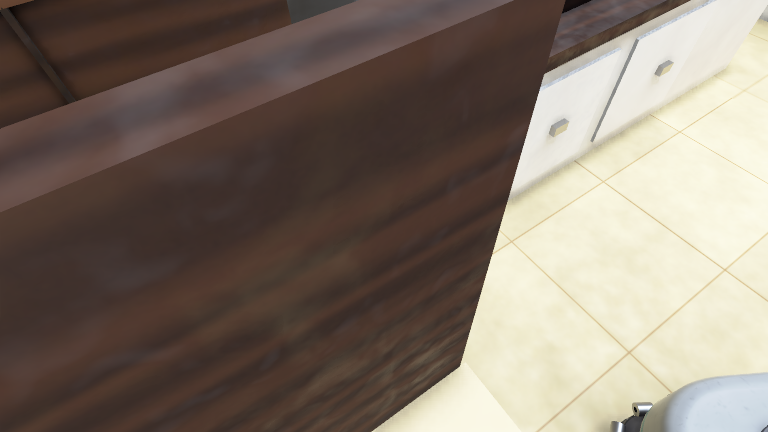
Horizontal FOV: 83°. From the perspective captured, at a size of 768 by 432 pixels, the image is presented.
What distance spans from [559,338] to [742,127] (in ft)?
3.661

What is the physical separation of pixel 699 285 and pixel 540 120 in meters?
0.617

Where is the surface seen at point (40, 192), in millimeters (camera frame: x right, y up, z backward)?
(-96, 7, -121)

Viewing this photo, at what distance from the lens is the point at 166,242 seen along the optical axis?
15.6 cm

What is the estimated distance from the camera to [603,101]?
1.279 m

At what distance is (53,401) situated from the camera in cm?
17.7

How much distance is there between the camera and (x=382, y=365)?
0.390 m

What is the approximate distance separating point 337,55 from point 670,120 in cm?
177.0

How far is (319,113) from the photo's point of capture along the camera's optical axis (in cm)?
15.7

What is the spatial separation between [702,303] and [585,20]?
779 mm

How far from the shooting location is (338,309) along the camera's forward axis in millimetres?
268

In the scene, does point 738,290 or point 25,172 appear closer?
point 25,172

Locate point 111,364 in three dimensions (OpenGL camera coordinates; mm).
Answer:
(-115, -63, -182)

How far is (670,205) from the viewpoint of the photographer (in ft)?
4.332

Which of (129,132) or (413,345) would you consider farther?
(413,345)

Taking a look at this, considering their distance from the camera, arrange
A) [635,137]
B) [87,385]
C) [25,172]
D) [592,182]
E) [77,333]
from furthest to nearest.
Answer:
[635,137] > [592,182] > [87,385] > [77,333] > [25,172]

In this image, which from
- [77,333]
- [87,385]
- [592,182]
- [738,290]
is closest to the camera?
[77,333]

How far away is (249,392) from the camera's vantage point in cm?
27.3

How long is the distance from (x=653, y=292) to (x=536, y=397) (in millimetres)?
448

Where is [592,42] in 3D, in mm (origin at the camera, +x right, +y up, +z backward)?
(477, 397, -988)

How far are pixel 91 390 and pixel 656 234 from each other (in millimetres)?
1412

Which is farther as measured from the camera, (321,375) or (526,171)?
(526,171)

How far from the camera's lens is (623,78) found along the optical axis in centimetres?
123.0
